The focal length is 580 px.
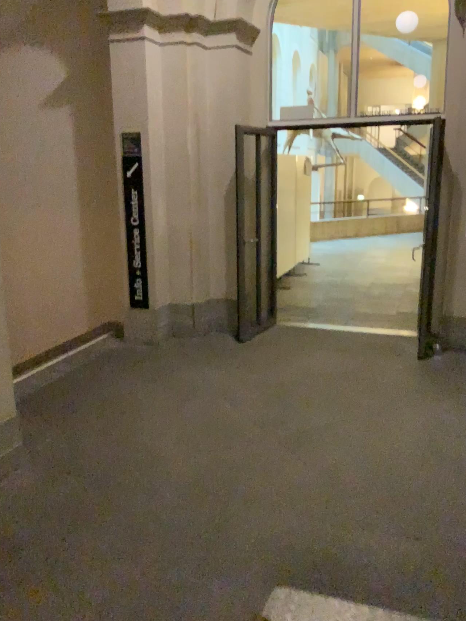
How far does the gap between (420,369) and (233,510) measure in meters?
2.61

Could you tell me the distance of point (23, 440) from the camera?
378 cm

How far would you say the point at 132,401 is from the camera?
4.43 metres

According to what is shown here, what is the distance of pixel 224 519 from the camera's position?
297 centimetres

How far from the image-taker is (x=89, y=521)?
296 centimetres

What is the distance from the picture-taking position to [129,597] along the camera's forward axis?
244cm

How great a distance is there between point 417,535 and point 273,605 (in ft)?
2.87

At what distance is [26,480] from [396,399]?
267cm

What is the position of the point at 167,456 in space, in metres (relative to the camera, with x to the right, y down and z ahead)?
(-0.40, 0.90, 3.60)

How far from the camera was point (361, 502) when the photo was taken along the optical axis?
3.11 m

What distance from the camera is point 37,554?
272 cm

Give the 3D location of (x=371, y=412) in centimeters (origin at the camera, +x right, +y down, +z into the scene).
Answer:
(100, 74, 420)

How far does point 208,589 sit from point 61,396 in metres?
2.46

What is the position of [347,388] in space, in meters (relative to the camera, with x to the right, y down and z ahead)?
(0.91, 0.62, 4.66)

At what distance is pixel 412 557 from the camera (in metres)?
2.68

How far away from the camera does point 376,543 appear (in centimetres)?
278
